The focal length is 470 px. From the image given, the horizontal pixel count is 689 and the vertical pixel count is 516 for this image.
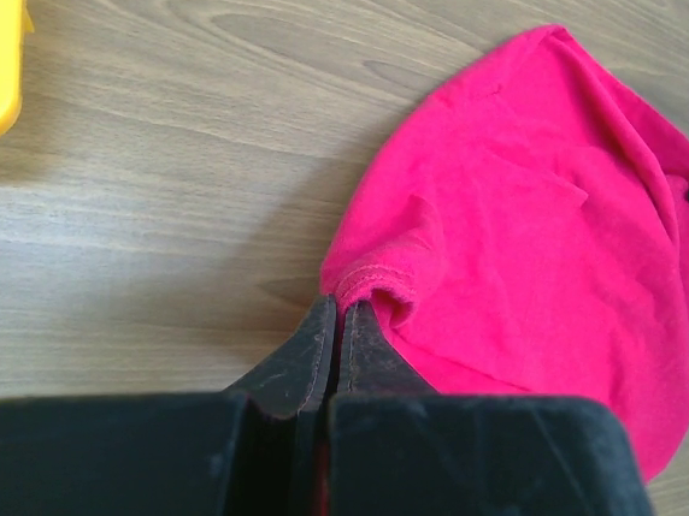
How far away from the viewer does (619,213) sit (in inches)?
14.41

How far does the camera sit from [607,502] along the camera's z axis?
0.095ft

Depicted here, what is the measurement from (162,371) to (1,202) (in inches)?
4.17

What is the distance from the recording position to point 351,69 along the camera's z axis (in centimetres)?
29.6

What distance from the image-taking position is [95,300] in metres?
0.230

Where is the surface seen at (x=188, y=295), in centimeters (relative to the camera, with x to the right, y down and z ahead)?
(-8.1, 1.9, 24.8)

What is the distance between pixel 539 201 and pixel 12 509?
365 mm

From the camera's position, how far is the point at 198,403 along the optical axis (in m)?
0.034

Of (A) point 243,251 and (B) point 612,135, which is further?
(B) point 612,135

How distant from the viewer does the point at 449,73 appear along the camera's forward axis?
330 millimetres

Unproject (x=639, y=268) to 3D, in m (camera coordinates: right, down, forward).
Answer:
(0.243, 0.009, 0.376)

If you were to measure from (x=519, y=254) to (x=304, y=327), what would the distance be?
0.870 feet

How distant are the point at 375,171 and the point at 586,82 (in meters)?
0.214

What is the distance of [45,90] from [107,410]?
9.59 inches

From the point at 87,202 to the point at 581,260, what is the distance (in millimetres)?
342

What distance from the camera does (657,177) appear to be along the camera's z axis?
0.376 meters

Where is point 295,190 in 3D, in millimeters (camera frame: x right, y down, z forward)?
(-28, -39, 276)

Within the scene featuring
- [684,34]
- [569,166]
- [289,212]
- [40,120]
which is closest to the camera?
[40,120]

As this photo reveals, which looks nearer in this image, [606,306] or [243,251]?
[243,251]

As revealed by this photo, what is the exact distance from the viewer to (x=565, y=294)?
35.9 cm

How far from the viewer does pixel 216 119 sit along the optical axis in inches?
10.16

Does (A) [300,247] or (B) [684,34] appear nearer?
(A) [300,247]

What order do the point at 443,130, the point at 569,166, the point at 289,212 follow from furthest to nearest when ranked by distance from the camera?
the point at 569,166 → the point at 443,130 → the point at 289,212
